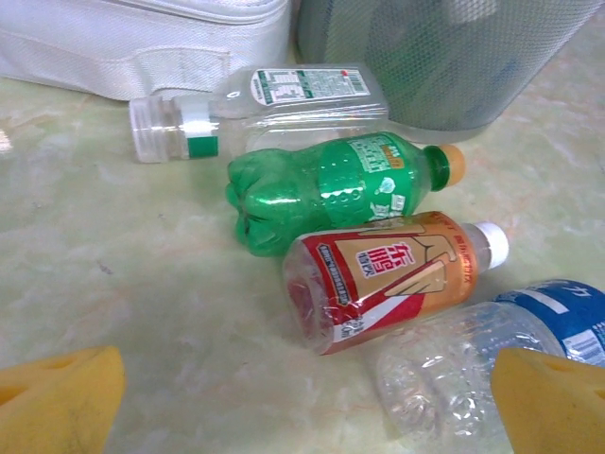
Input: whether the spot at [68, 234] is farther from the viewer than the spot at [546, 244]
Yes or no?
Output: no
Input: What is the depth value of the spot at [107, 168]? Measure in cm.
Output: 24.7 centimeters
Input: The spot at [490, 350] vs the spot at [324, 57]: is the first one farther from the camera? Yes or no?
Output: no
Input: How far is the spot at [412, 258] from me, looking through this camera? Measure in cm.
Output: 18.6 centimeters
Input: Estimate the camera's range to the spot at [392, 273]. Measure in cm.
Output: 18.0 centimeters
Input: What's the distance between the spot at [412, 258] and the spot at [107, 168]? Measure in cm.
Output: 20.3 centimeters
